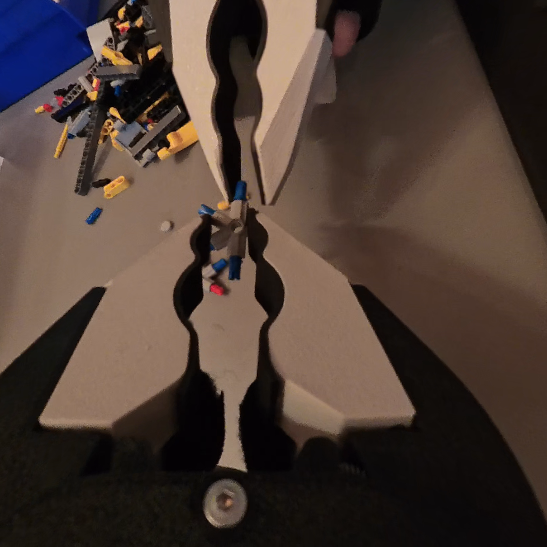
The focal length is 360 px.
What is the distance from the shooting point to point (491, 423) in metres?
0.070

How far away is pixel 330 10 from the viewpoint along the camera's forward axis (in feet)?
0.397

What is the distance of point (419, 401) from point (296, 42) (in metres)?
0.120

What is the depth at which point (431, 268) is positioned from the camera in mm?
180

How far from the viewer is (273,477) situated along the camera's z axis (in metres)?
0.056

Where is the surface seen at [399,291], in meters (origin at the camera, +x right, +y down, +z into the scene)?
(0.058, 0.008, 0.182)

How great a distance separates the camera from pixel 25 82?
383 millimetres

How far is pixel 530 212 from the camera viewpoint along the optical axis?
0.565 feet

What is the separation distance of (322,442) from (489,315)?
0.432 ft

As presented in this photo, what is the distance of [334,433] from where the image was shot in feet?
0.221

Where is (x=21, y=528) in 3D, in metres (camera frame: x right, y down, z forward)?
(-0.033, 0.033, 0.046)

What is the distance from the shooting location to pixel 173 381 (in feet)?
0.229

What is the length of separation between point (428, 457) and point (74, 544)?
53 millimetres

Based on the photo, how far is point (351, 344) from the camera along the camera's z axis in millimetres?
82

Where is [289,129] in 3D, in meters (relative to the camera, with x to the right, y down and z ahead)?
(0.006, -0.056, 0.138)
